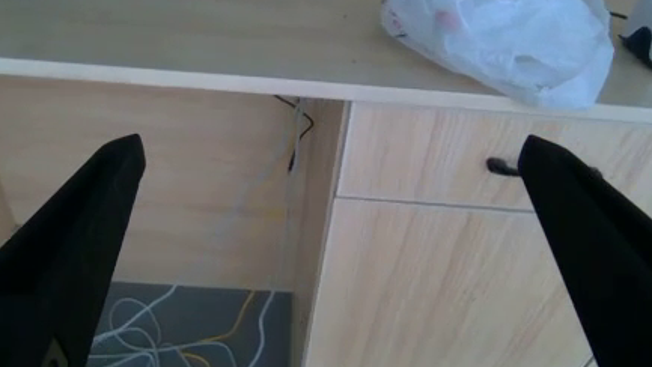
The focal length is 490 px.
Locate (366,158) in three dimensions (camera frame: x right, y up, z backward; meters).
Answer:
(0.047, 0.026, -0.558)

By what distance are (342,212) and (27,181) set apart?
928 millimetres

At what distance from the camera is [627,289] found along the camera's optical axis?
0.305 ft

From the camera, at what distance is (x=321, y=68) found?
0.520 m

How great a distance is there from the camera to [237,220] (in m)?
1.286

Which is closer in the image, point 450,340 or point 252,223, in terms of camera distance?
point 450,340

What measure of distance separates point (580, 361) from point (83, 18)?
882 mm

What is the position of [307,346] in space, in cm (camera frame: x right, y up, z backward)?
(-2.7, -25.9, -79.2)

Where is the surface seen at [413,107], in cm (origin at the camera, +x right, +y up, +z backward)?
(9.1, 7.8, -51.9)

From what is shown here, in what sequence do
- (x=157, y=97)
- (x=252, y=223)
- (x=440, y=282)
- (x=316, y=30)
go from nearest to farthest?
(x=316, y=30) < (x=440, y=282) < (x=157, y=97) < (x=252, y=223)

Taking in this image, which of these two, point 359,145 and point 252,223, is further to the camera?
point 252,223

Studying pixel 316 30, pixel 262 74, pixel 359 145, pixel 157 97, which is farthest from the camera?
pixel 157 97

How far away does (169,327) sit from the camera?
1.328m

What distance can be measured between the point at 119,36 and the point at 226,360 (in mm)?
964

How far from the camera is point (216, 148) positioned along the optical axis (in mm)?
1129

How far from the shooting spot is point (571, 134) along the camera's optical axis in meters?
0.548

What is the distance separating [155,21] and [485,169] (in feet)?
1.372

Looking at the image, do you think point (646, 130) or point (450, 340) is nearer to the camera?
point (646, 130)

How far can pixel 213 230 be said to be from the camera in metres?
1.314

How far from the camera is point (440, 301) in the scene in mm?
723

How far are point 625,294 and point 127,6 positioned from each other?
63.6 centimetres

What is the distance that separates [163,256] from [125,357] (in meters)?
0.269

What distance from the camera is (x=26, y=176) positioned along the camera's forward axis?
3.808ft
